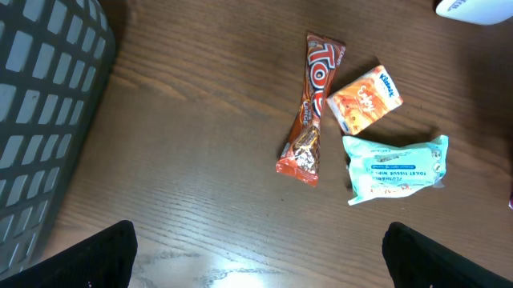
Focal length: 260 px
To fit around the orange packet at x=361, y=103, the fingers should spread 2.0 in.
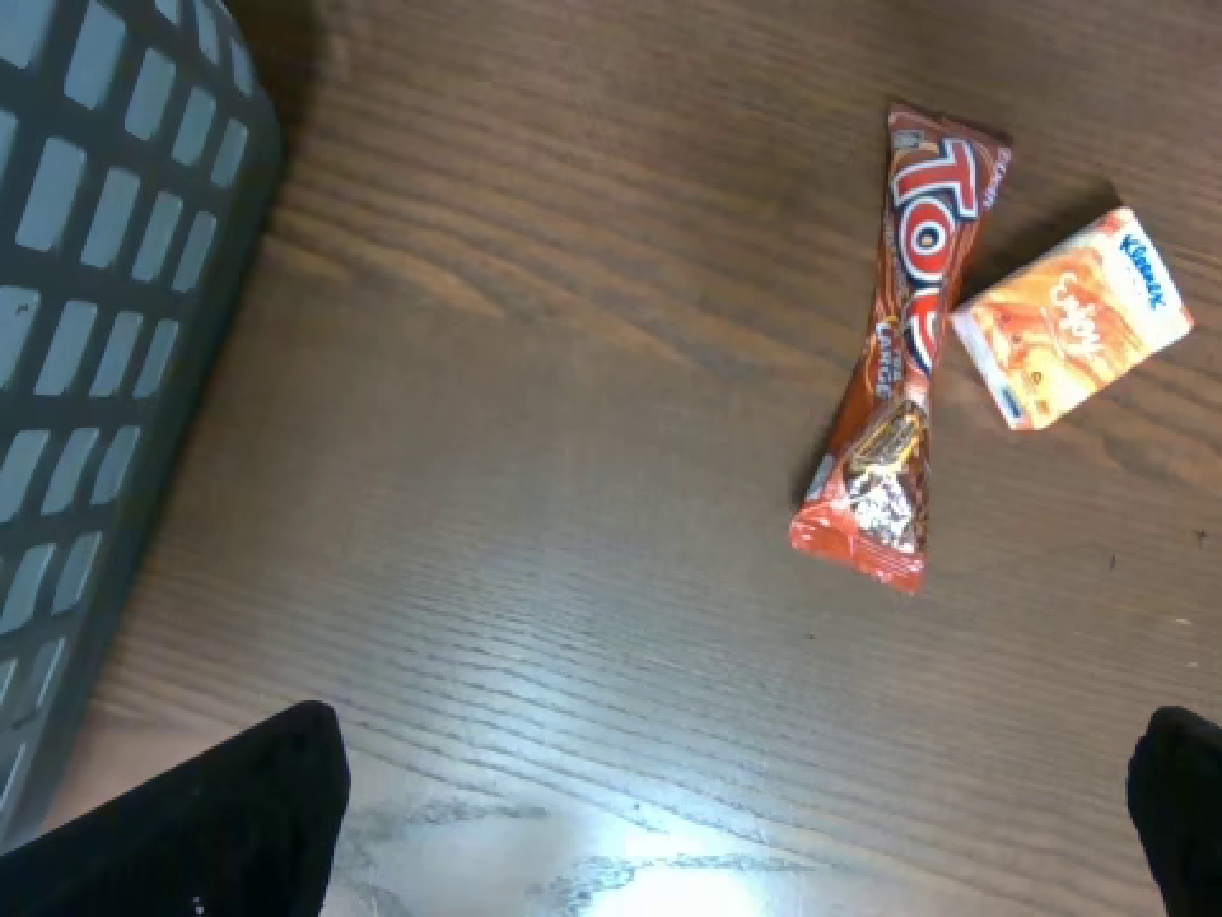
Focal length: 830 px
To fit around the orange box, the fingers should spread 2.0 in.
